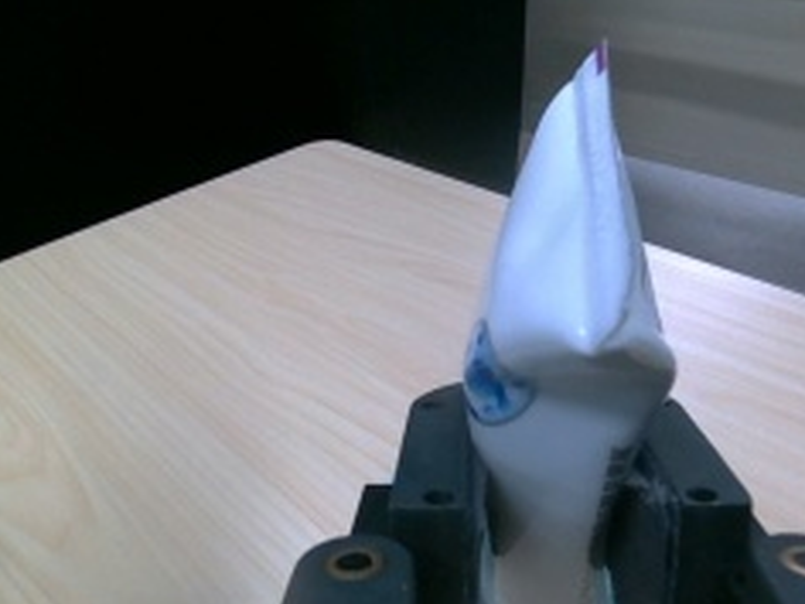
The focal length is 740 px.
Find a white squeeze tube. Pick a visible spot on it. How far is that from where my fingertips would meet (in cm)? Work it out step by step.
Where the fingertips would meet: at (531, 441), depth: about 11.2 cm
White squeeze tube: at (567, 356), depth: about 7.4 cm
Ahead = object depth - fingertip depth = 7.4 - 11.2 = -3.8 cm
Right of the fingertips: about 0.1 cm
Down from the fingertips: about -1.1 cm
Straight-line distance = sqrt(ahead^2 + right^2 + down^2) = sqrt((-3.8)^2 + 0.1^2 + (-1.1)^2) = 4.0 cm
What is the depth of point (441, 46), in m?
1.271
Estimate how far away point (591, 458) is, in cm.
8.2
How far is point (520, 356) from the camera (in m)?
0.077
